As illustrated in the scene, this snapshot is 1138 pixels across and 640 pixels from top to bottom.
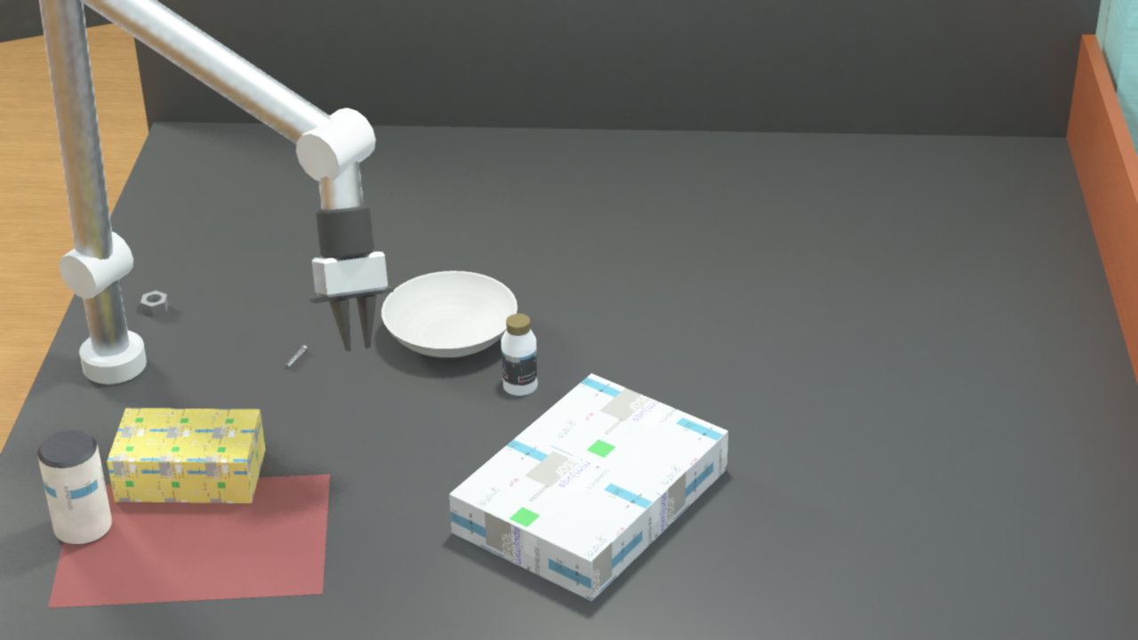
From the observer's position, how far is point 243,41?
3.003 m

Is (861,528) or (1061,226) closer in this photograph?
(861,528)

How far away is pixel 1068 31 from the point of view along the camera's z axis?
9.558 feet

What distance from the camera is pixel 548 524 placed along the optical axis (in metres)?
2.217

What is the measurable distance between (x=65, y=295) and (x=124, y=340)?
1.385 meters

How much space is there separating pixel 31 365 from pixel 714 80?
57.23 inches

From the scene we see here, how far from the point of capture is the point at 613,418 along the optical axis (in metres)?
2.371

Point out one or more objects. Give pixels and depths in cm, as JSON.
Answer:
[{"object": "bowl", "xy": [449, 313], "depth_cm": 265.0}, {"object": "can", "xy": [75, 487], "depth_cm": 223.6}]

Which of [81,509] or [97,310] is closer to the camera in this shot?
[81,509]

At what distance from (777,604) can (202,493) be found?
685 millimetres

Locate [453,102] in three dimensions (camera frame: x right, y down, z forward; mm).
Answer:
(-176, -332, 3043)

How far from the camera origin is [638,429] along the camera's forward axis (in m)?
2.353

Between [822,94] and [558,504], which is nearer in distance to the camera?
[558,504]

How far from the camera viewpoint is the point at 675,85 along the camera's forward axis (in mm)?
3003

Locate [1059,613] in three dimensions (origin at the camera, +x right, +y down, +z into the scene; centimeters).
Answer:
(53.5, 32.1, 217.4)

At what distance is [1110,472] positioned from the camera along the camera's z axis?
2369 mm

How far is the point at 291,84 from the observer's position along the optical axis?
9.976ft

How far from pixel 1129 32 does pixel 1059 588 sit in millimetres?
940
